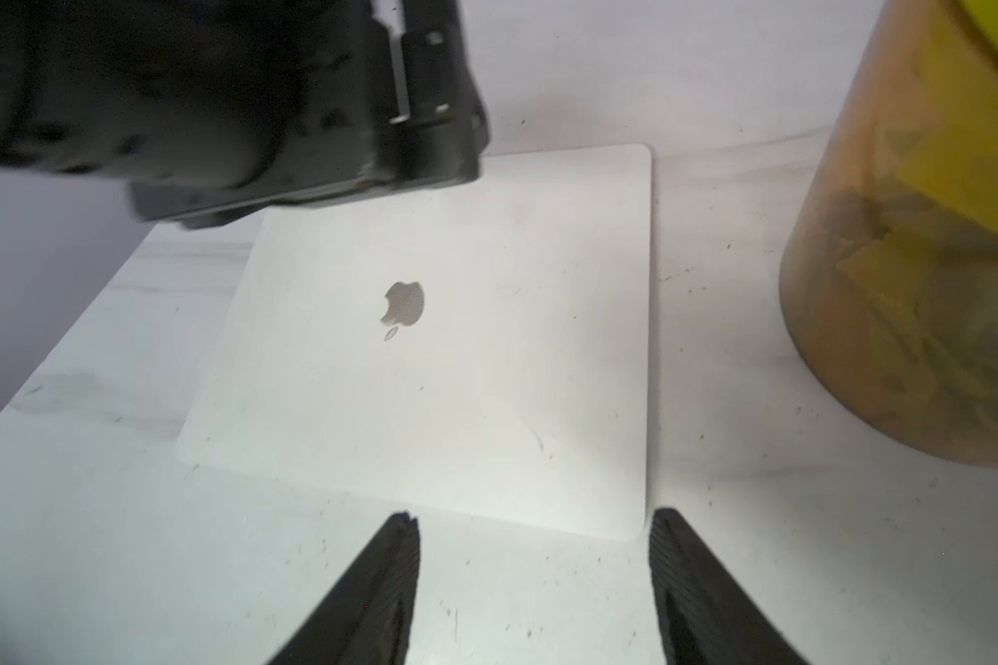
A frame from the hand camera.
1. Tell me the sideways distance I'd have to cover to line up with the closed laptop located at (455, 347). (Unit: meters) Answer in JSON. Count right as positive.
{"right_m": -0.048}
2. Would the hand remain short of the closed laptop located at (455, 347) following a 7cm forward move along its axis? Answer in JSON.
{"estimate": true}
